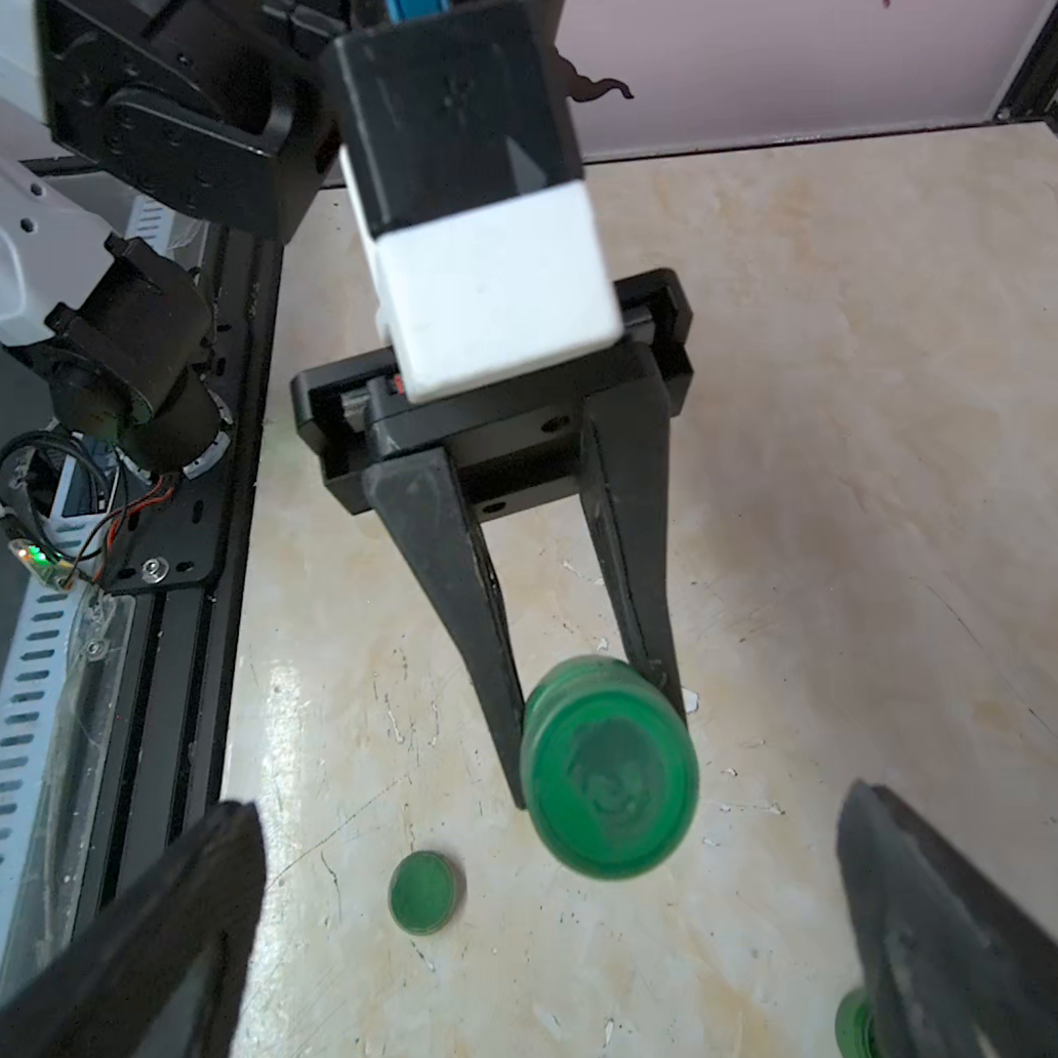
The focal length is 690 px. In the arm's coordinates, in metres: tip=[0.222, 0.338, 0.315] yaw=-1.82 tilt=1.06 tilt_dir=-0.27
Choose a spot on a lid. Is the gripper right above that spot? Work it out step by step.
Lid: at (607, 784)
Where the gripper would land: (545, 860)
Gap right in the picture ~ 0.012 m
Gap up in the picture ~ 0.011 m
Picture right, in the arm's axes = (cos(yaw), sin(yaw)) = (cos(-1.82), sin(-1.82)) = (-0.247, -0.969)
Picture up, in the arm's axes = (-sin(yaw), cos(yaw)) = (0.969, -0.247)
Move = gap right * picture right + gap up * picture up = 0.012 * (-0.247, -0.969) + 0.011 * (0.969, -0.247) = (0.008, -0.014) m
New position = tip + move = (0.222, 0.338) + (0.008, -0.014) = (0.230, 0.324) m
Length of the move = sqrt(0.008**2 + (-0.014)**2) = 0.016 m
Lined up (within 0.02 m)? 0.016 < 0.02, so yes
